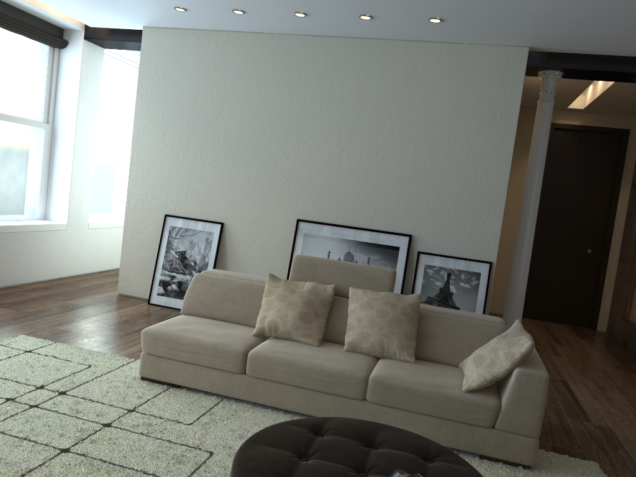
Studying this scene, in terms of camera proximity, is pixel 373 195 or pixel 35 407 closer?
pixel 35 407

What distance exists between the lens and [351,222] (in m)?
5.55

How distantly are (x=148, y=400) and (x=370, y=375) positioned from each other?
54.6 inches

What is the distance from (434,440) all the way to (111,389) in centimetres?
204

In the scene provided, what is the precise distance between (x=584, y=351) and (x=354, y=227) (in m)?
3.17

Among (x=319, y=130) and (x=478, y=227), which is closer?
(x=478, y=227)

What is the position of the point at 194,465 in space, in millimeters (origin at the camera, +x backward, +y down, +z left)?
(-2723, 1122, 610)

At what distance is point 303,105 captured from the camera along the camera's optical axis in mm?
5619

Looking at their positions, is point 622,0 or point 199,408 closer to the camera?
point 199,408

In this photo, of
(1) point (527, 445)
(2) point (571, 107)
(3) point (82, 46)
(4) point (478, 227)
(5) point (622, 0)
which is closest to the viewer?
(1) point (527, 445)

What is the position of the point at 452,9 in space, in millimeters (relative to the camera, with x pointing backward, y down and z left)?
(-4348, -1811, -1061)

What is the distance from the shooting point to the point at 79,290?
624cm

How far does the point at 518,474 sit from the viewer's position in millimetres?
3062

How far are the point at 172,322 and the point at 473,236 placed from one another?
115 inches

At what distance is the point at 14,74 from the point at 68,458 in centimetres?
501

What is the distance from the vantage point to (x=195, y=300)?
420 cm

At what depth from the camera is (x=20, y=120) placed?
6246 mm

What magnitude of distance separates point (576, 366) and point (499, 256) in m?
2.59

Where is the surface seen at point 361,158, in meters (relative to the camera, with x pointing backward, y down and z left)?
(-5.50, -0.80, -0.43)

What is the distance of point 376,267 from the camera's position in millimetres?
4050

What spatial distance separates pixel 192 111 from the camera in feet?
19.5

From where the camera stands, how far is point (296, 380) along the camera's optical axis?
3430 mm

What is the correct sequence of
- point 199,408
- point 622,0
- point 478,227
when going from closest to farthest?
1. point 199,408
2. point 622,0
3. point 478,227
